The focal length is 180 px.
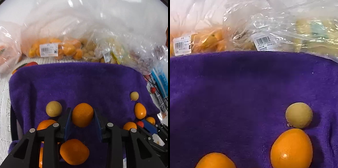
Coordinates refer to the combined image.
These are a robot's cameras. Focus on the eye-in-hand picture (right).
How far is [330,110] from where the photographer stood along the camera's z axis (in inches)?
6.72

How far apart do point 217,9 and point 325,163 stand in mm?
258

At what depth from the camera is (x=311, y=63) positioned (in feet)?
0.689

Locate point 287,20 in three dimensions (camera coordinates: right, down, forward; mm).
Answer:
(42, -86, 219)

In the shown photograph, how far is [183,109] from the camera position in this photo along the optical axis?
0.663ft

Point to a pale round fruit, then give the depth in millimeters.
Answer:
(299, 115), 153 millimeters

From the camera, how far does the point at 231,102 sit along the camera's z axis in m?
0.201

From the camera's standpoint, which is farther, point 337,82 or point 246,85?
point 246,85

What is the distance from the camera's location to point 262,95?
0.674ft

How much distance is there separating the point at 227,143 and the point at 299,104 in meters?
0.076

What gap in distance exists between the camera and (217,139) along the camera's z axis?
159 mm

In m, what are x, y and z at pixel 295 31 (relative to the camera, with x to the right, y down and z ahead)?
(0.052, -0.071, 0.218)

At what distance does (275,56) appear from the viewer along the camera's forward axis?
223 mm

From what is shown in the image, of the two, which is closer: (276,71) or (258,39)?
(276,71)

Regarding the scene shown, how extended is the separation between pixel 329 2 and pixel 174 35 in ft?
0.895

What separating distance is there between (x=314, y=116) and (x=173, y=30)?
0.284m

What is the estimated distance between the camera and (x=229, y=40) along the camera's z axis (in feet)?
0.886
